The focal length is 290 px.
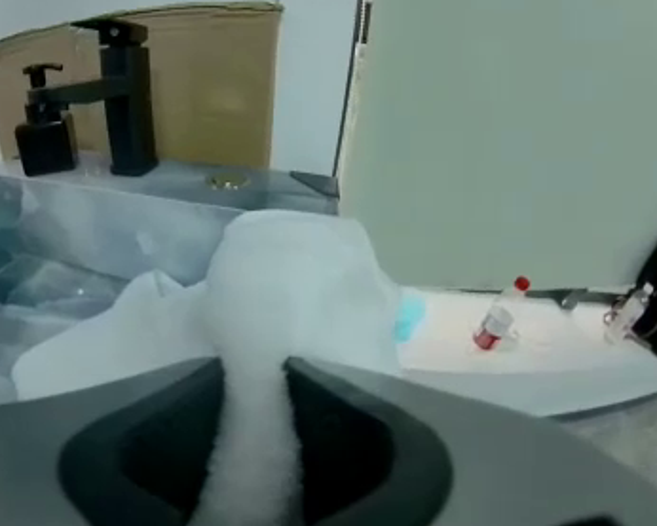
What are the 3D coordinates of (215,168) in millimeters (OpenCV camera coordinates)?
(-140, -119, 325)

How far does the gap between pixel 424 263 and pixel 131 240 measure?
1.993ft

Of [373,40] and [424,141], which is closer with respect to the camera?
[373,40]

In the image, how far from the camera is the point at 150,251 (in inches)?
10.88

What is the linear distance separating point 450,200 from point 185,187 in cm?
53.1

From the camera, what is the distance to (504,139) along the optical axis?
20.81 inches

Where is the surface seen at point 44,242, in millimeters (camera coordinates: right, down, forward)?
(-383, -14, 271)

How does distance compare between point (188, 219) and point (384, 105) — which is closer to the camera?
point (188, 219)

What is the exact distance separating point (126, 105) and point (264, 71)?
16.5 cm

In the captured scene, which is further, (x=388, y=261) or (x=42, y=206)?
(x=388, y=261)

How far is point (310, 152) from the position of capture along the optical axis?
1.164 ft

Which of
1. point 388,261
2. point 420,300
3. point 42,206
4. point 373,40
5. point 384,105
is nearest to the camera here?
point 42,206

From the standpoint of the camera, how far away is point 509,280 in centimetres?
72.7

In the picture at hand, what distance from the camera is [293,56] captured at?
28.2 cm

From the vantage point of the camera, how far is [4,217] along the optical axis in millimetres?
236

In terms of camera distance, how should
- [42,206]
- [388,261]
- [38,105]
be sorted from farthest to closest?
[388,261], [42,206], [38,105]

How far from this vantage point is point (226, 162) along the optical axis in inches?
13.44

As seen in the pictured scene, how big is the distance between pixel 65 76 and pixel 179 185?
297mm

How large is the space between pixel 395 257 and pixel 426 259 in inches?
2.93

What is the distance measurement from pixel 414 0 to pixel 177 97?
43.2cm

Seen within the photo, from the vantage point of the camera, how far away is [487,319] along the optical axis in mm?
664

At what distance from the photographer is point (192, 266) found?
0.926ft

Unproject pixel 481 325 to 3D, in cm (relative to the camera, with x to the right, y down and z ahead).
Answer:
(37.1, 15.6, 68.8)
